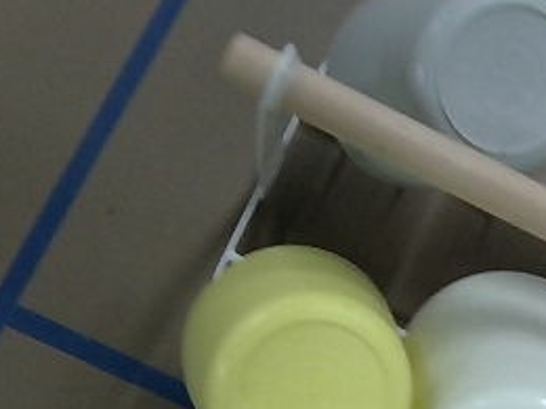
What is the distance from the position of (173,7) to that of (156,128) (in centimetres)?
5.5

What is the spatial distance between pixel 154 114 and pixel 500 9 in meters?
0.200

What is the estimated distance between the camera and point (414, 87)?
10.74 inches

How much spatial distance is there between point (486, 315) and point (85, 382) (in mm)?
193

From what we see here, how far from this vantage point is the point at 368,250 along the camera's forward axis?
423 millimetres

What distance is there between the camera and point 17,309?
42.3 centimetres

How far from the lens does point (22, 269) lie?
16.77 inches

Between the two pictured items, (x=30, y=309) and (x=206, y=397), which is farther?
(x=30, y=309)

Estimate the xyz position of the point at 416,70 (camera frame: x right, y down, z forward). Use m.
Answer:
(0.040, -0.038, 0.272)

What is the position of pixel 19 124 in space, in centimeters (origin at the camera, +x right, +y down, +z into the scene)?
(-10.6, -3.3, 43.5)

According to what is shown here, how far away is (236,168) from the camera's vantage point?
432mm

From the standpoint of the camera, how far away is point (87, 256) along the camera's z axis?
16.80 inches

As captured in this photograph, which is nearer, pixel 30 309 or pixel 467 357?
pixel 467 357

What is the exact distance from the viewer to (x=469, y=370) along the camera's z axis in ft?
0.882

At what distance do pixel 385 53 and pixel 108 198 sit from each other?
17.9 centimetres

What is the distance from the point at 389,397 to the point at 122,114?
219mm

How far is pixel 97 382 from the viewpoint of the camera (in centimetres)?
41.9

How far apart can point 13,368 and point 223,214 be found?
0.107 metres

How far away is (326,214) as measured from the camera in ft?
1.398

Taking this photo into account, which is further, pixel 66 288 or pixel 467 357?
pixel 66 288

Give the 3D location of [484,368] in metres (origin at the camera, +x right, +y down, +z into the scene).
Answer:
(0.059, 0.046, 0.268)
